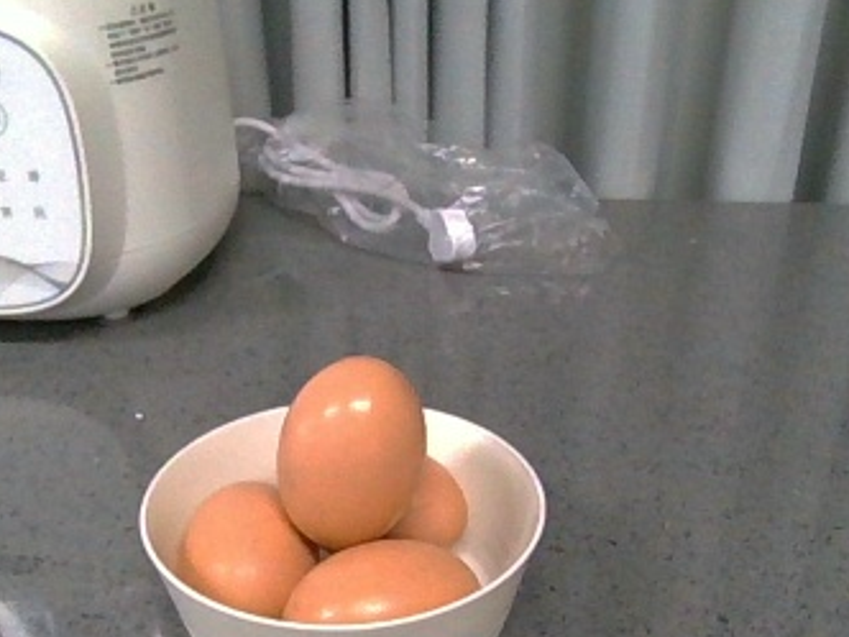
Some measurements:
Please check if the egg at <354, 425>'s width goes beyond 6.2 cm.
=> No
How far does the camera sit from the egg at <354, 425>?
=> Somewhere near 28.1 cm.
